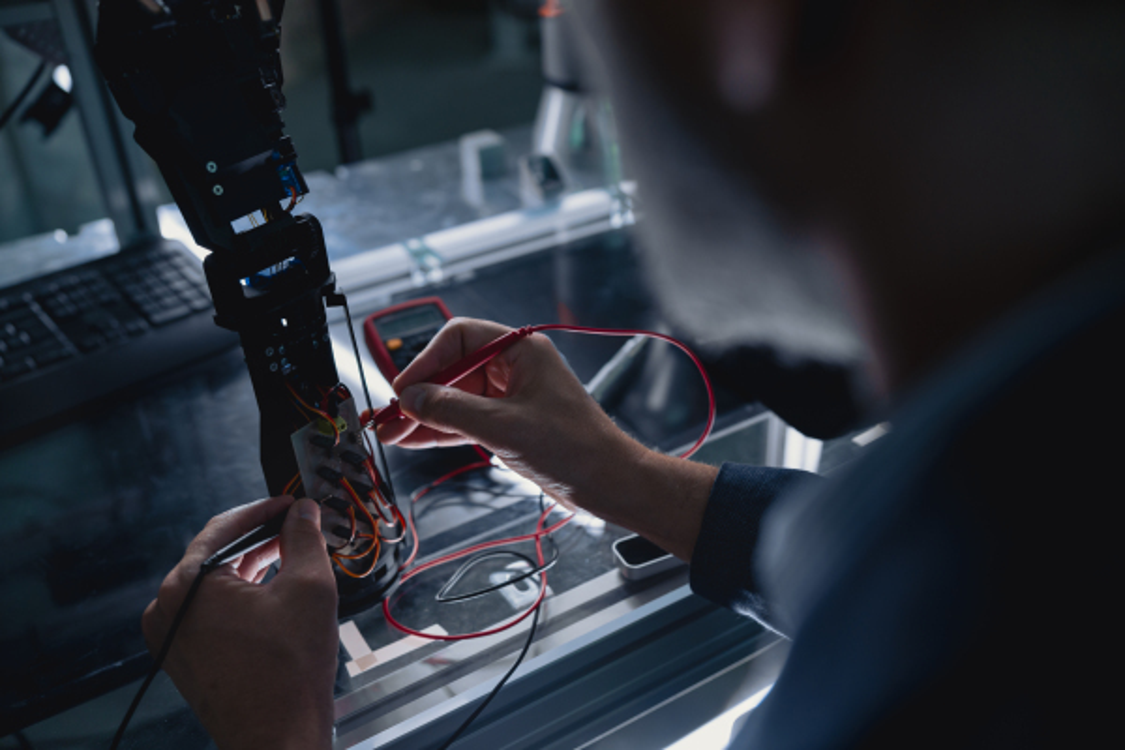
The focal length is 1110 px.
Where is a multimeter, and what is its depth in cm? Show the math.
Position in the image: (404, 332)
Edges: (374, 357), (439, 300)
Span in the image = √((439 - 374)² + (357 - 300)²) = 86 px
Physical span ≈ 6.5 cm
Distance from the camera = focal length × physical span / span in the image = 1110 × 6.5 / 86 = 83.9 cm
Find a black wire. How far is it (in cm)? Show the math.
Position in the image: (370, 409)
Edges: (342, 295), (394, 503)
Span in the image = √((394 - 342)² + (503 - 295)²) = 214 px
Physical span ≈ 13.0 cm
Distance from the camera = focal length × physical span / span in the image = 1110 × 13.0 / 214 = 67.4 cm
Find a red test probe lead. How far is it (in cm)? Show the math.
Position in the image: (527, 330)
Edges: (377, 413), (700, 364)
Span in the image = √((700 - 377)² + (413 - 364)²) = 327 px
Physical span ≈ 19.9 cm
Distance from the camera = focal length × physical span / span in the image = 1110 × 19.9 / 327 = 67.6 cm
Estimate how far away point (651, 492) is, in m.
0.675
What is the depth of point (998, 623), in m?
0.452
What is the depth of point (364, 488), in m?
0.641
